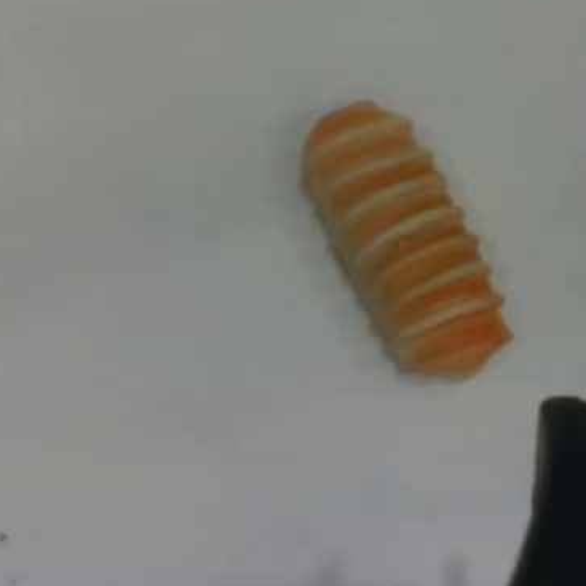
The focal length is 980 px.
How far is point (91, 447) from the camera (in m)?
0.463
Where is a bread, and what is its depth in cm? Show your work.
Location: (404, 243)
Endpoints: (334, 111), (472, 374)
Span in the image = sqrt((472 - 334)^2 + (374 - 111)^2) = 297 px
Real span ≈ 14.7 cm
Depth = focal length * real span / span in the image = 980 * 14.7 / 297 = 48.5 cm
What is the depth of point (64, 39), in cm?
53.3
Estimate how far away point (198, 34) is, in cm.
53.8
